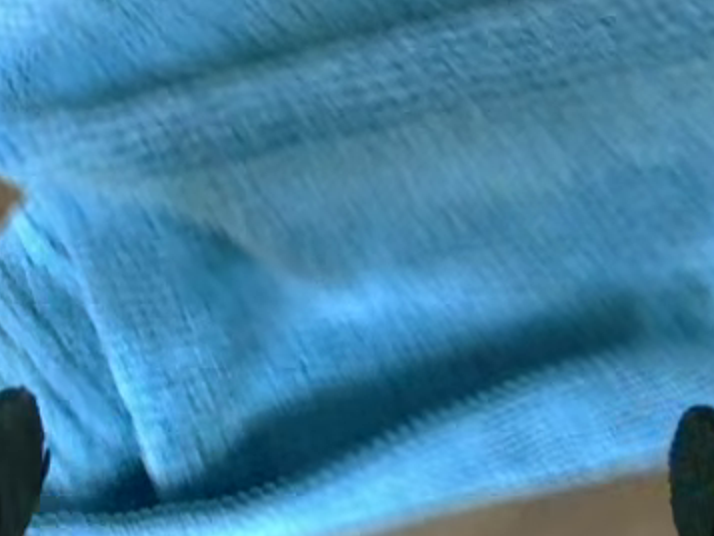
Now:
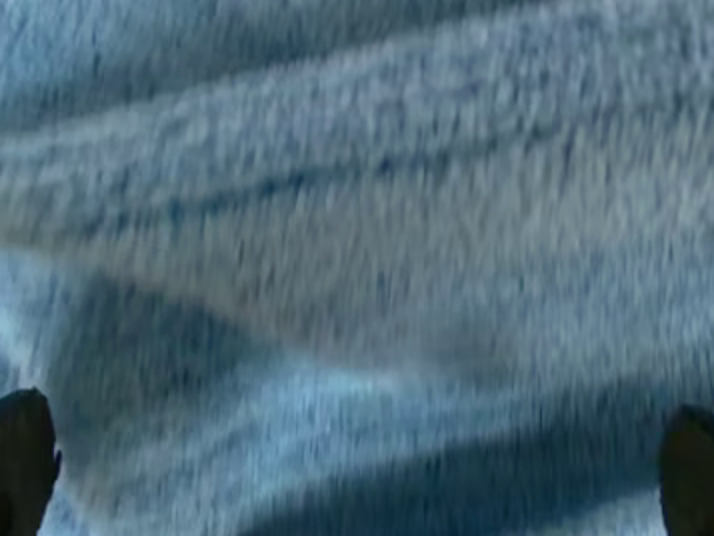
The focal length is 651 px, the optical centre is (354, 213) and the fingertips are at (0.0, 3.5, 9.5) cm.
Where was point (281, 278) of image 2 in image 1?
[278, 214]
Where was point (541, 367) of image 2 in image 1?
[470, 293]
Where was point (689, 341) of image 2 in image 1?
[579, 273]
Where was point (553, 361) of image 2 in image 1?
[479, 288]
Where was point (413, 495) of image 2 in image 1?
[378, 401]
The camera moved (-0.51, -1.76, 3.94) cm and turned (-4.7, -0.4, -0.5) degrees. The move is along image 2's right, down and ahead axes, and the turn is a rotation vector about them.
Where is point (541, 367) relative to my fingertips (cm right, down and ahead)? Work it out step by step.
In image 1: (470, 293)
Lens distortion: small
Without the rotation = (470, 293) rotated by (4.7, 0.4, 0.5) degrees = (473, 240)
Parallax in y = 240 - 367 = -127 px
Pixels from centre = 240 - 213 = 27 px
Depth = (focal length × move down - pixels from centre × move ahead) / parallax = (651 × (-1.76) - 27 × 3.94) / (-127) = (-1145.76 - 106.38) / (-127) = -1252.14 / (-127) = 9.9 cm
Right of the camera = (x - centre x) × depth / focal length = (541 - 354) × 9.9 / 651 = 2.8 cm
Down from the camera = (y - centre y) × depth / focal length = (367 - 213) × 9.9 / 651 = 2.3 cm
Offset = (right, down, depth) - fingertips = (2.8, 2.3, 9.9) - (0.0, 3.5, 9.5) = (2.8, -1.2, 0.4) cm
Is that point where the fingertips would close? maybe
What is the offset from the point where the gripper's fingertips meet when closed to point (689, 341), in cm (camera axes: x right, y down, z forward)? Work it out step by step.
In image 1: (579, 273)
Lens distortion: small
Without the rotation = (579, 273) rotated by (4.7, 0.4, 0.5) degrees = (583, 221)
Parallax in y = 221 - 341 = -120 px
Pixels from centre = 221 - 213 = 8 px
Depth = (focal length × move down - pixels from centre × move ahead) / parallax = (651 × (-1.76) - 8 × 3.94) / (-120) = (-1145.76 - 31.52) / (-120) = -1177.28 / (-120) = 9.8 cm
Right of the camera = (x - centre x) × depth / focal length = (689 - 354) × 9.8 / 651 = 5.0 cm
Down from the camera = (y - centre y) × depth / focal length = (341 - 213) × 9.8 / 651 = 1.9 cm
Offset = (right, down, depth) - fingertips = (5.0, 1.9, 9.8) - (0.0, 3.5, 9.5) = (5.0, -1.6, 0.3) cm
Is that point where the fingertips would close? no
